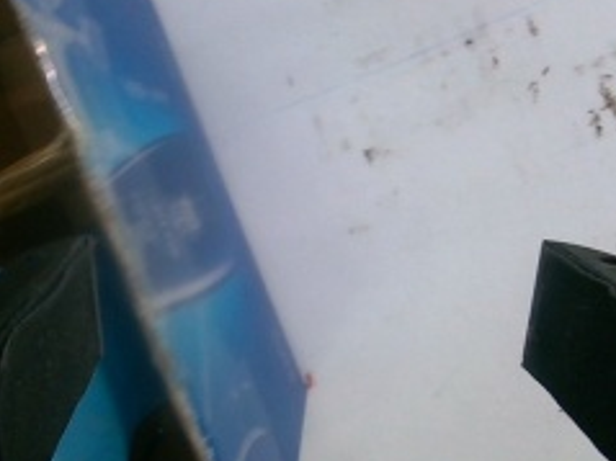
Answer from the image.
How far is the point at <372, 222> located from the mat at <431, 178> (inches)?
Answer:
Around 1.5 inches.
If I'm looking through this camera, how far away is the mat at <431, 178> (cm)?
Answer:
Roughly 30.9 centimeters.
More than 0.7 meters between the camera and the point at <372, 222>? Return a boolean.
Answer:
false
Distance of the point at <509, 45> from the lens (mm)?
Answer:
Maybe 297 millimeters.
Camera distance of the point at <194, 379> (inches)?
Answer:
Somewhere near 6.3 inches.
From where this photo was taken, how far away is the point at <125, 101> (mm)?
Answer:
Approximately 184 millimeters.
